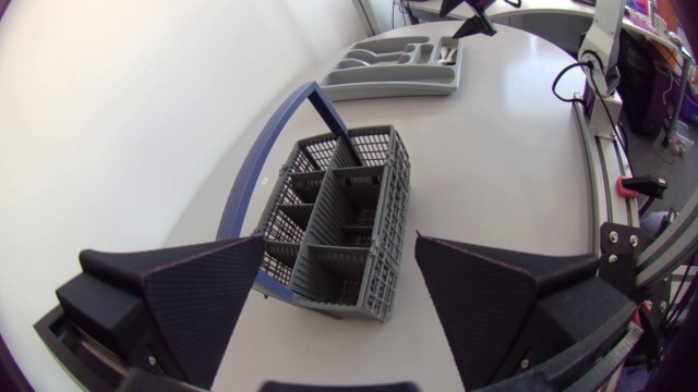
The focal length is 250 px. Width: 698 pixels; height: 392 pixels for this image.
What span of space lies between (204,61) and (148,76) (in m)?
0.186

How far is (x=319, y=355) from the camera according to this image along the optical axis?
26.0 centimetres

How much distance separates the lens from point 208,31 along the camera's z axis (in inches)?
23.59

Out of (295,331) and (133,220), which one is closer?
(295,331)

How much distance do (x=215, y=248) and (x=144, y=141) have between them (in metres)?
0.679

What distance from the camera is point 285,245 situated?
0.261 metres

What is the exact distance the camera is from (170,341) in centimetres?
4.1

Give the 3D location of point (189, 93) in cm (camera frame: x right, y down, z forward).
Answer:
(-44.1, -25.0, 60.4)

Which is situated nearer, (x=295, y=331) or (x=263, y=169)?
(x=295, y=331)

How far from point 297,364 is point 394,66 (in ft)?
2.037

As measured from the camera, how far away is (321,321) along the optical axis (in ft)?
0.958

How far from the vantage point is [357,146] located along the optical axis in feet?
1.091

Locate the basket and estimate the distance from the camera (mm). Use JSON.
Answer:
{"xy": [339, 222], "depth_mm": 311}

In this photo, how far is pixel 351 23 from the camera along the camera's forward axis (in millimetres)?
1132

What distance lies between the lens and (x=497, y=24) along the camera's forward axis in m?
0.599

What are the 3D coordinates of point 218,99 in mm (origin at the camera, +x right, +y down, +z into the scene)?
(-377, -246, 685)

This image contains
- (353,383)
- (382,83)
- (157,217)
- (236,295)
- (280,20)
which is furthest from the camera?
(280,20)

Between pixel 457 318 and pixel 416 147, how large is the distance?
1.225 ft
